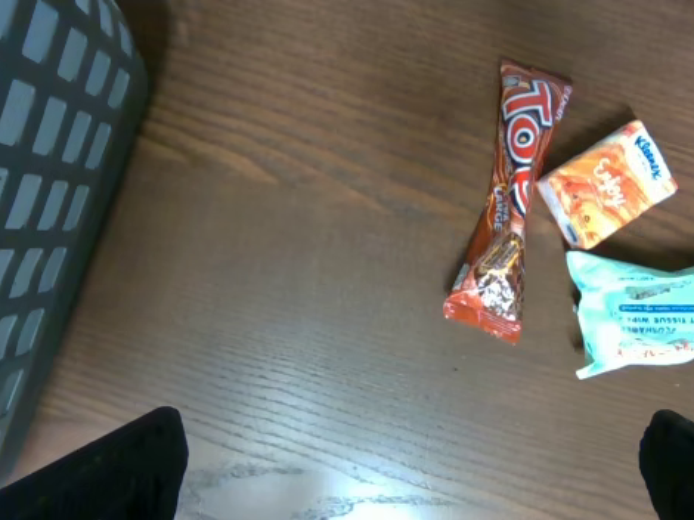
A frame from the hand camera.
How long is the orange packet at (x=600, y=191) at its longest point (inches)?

Best guess, 3.0 inches.

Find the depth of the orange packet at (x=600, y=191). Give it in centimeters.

About 29.8 centimeters from the camera.

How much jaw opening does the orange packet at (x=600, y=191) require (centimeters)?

Around 5.2 centimeters across.

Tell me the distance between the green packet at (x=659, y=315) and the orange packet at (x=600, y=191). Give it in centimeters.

Straight line: 8.3 centimeters.

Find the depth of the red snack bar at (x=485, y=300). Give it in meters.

The depth is 0.300 meters.

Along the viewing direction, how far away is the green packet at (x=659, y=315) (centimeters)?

The green packet at (x=659, y=315) sits about 28.9 centimeters away.

